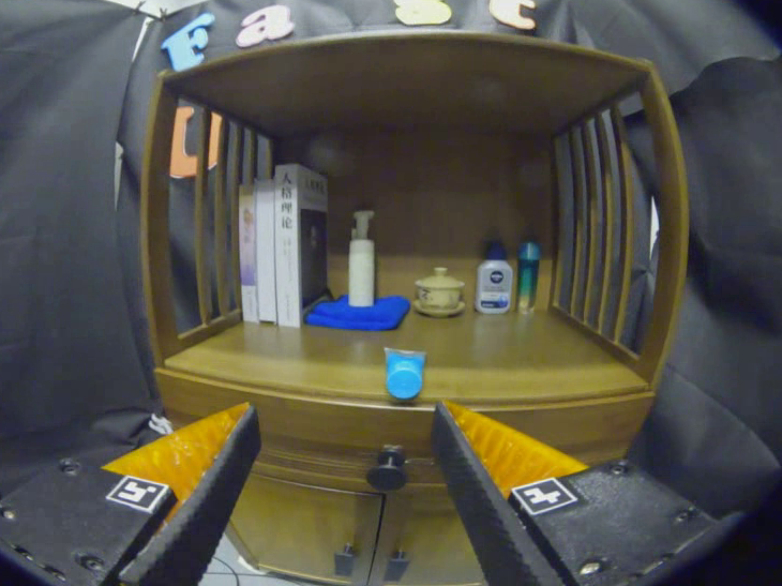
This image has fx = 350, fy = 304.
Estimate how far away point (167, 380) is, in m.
0.32
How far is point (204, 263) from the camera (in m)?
0.42
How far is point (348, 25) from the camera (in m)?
0.82
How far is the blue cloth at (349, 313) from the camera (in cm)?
53.4
